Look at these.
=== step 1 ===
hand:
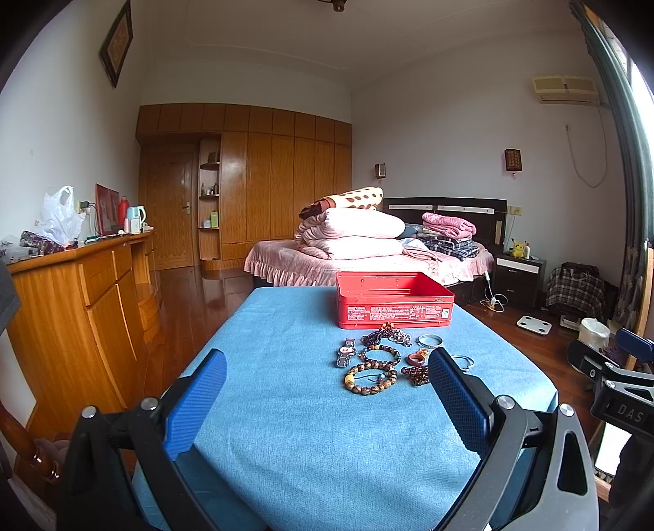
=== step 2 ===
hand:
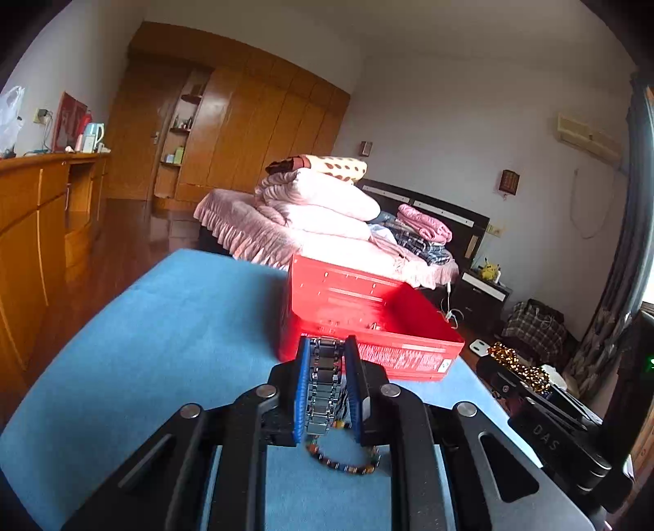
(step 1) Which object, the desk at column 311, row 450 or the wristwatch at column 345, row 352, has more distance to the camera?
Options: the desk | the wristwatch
the wristwatch
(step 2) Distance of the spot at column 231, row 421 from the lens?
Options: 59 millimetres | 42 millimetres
59 millimetres
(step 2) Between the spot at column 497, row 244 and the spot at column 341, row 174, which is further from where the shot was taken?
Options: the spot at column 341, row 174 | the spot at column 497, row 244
the spot at column 497, row 244
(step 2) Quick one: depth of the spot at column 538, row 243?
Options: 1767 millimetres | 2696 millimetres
1767 millimetres
